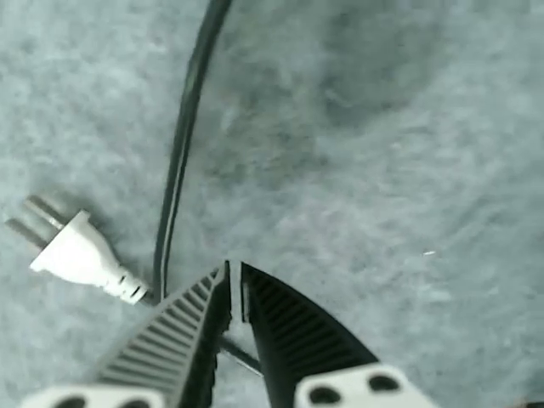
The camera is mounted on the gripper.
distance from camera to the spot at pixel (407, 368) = 180 millimetres
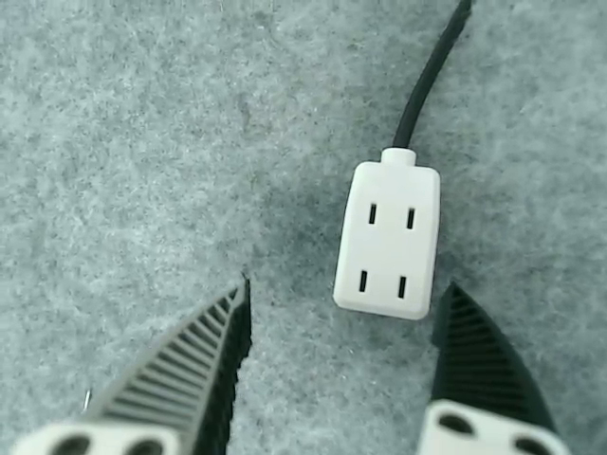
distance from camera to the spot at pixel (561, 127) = 146 millimetres
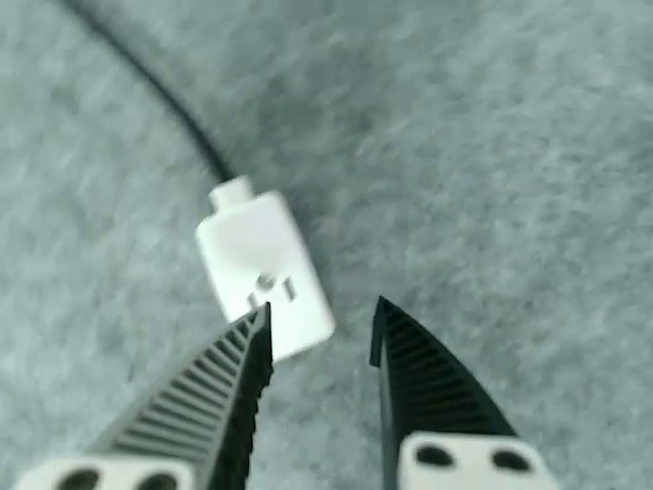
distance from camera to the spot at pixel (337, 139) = 154 millimetres
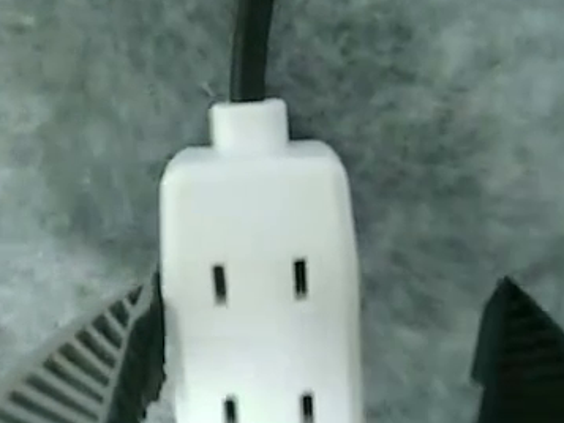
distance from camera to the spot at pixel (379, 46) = 114 millimetres
